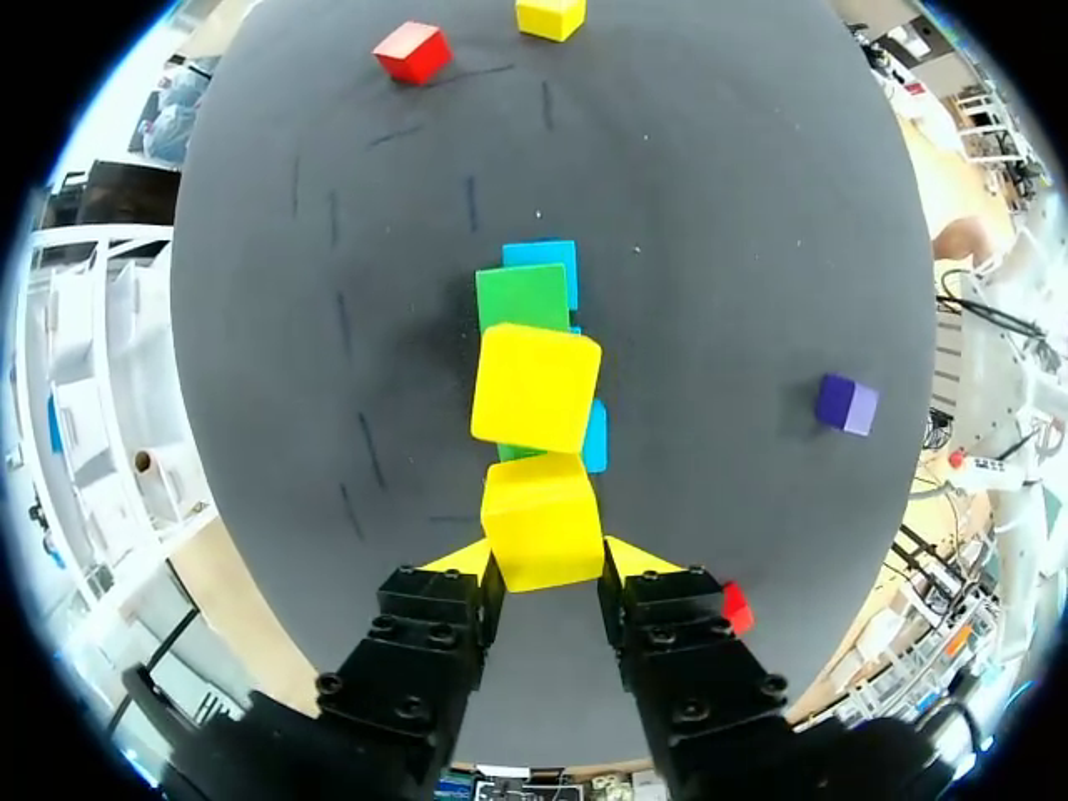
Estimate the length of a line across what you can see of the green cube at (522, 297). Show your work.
Physical size ~ 2.9 cm
Edges: (478, 297), (566, 297)
Apparent size = 566 - 478 = 88 px
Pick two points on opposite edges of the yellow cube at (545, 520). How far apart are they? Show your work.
Physical size ~ 3.0 cm
Edges: (487, 532), (597, 511)
Apparent size = sqrt((597 - 487)**2 + (532 - 511)**2) = 112 px
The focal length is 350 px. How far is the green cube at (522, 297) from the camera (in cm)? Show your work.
Depth = focal length * physical size / apparent size = 350 * 2.9 / 88 = 11.5 cm
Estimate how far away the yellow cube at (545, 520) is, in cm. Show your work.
Depth = focal length * physical size / apparent size = 350 * 3.0 / 112 = 9.4 cm
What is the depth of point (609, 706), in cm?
26.3
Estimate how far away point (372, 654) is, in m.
0.052
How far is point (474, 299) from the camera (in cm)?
16.8
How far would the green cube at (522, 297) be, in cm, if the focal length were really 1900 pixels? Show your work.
Depth = focal length * physical size / apparent size = 1900 * 2.9 / 88 = 62.6 cm
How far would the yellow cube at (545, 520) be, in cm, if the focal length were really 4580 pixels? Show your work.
Depth = focal length * physical size / apparent size = 4580 * 3.0 / 112 = 122.7 cm
